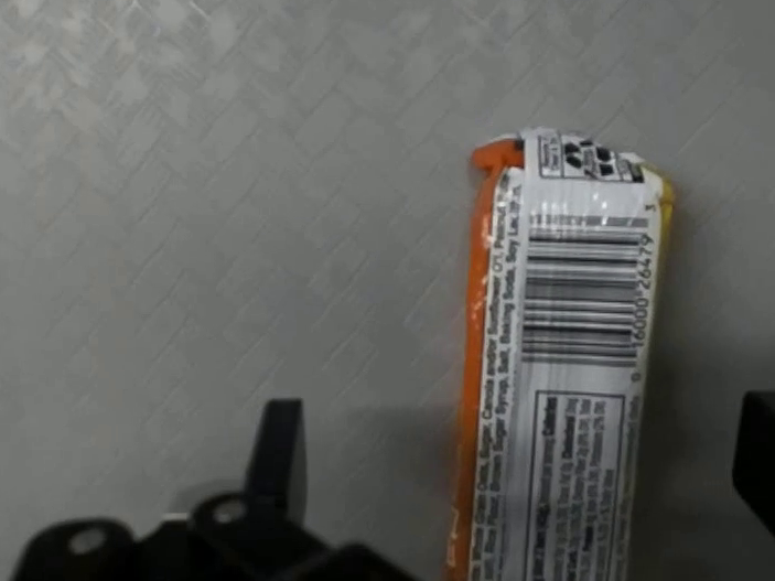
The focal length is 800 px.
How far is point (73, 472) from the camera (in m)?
0.21
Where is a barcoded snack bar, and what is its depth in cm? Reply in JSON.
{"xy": [570, 219], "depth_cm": 17.0}
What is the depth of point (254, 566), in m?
0.10
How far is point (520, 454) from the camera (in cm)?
17.8
